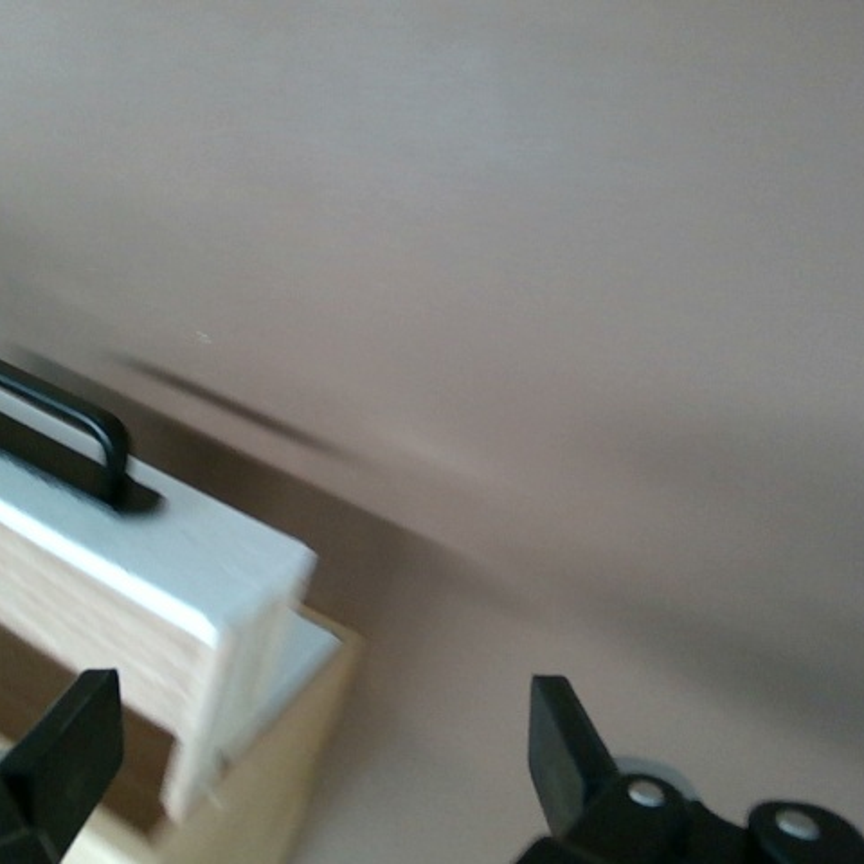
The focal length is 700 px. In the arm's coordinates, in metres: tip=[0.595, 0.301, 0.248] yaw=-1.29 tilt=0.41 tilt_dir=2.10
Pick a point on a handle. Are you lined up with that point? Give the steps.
Handle: pixel (71, 409)
Going straight down, the gripper lands at: (520, 460)
Gap right in the image ≈ -0.163 m
Gap up in the image ≈ 0.043 m
Image right, in the arm's axes = (cos(yaw), sin(yaw)) = (cos(-1.29), sin(-1.29)) = (0.277, -0.961)
Image up, in the arm's axes = (-sin(yaw), cos(yaw)) = (0.961, 0.277)
Move = gap right · image right + gap up · image up = -0.163 · (0.277, -0.961) + 0.043 · (0.961, 0.277) = (-0.004, 0.169) m
New position = tip + move = (0.595, 0.301) + (-0.004, 0.169) = (0.591, 0.470) m
Length of the move = √((-0.004)² + 0.169²) = 0.169 m
Lined up (within 0.02 m)? 0.169 ≥ 0.02, so no
